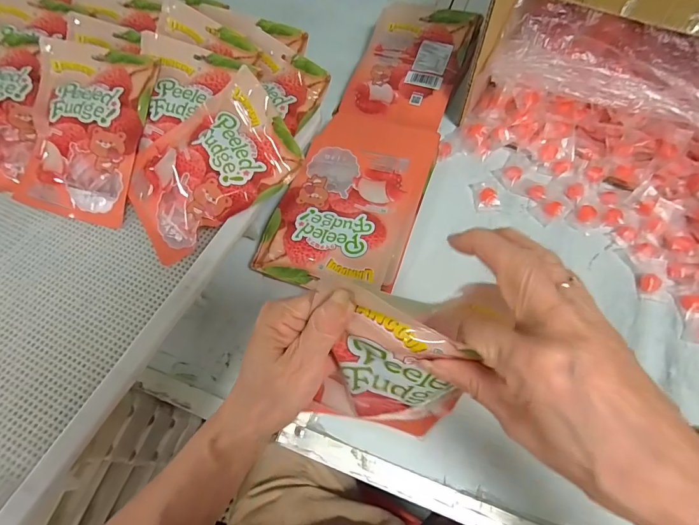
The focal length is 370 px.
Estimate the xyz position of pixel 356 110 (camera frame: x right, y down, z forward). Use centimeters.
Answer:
(1.1, -23.4, 57.1)

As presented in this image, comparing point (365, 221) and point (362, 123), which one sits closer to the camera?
point (365, 221)

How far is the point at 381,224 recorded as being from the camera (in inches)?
18.06

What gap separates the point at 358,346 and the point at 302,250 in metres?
0.237

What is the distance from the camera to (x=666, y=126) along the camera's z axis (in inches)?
19.35

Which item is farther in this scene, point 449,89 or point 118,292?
point 449,89

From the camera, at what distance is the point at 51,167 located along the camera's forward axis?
463 millimetres

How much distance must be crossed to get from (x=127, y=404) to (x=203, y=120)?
34.1 centimetres

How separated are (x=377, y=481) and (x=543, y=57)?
1.698 ft

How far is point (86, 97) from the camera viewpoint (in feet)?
1.499

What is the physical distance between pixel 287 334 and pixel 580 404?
146 mm

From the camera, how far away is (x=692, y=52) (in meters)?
0.415

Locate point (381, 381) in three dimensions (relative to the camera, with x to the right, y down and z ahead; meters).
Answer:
(0.021, 0.079, 0.246)

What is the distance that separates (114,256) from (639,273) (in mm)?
642

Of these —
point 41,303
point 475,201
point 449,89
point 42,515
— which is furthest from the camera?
point 449,89

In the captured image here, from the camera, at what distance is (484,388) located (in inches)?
7.55

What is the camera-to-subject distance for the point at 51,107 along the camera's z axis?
460mm

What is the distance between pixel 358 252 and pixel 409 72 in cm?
32.2

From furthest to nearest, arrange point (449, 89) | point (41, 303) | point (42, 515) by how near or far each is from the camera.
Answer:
point (449, 89), point (41, 303), point (42, 515)

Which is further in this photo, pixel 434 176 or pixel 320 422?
pixel 434 176

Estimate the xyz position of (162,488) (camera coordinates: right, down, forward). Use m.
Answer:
(-0.120, 0.144, 0.236)

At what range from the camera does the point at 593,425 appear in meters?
0.148

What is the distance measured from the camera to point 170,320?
1.213 ft
